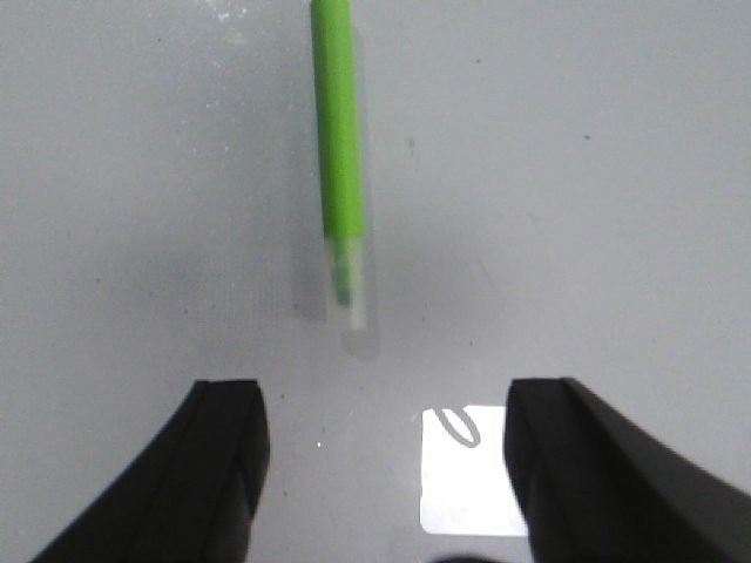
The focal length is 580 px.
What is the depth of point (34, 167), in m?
0.240
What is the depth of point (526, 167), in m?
0.240
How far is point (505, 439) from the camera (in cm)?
11.5
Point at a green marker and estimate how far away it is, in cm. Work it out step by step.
Position in the image: (337, 143)
Endpoints: (320, 163), (358, 161)
Apparent span = √((358 − 320)² + (163 − 161)²) = 38 px
True span ≈ 1.5 cm
Depth = focal length × true span ÷ apparent span = 580 × 1.5 ÷ 38 = 22.9 cm
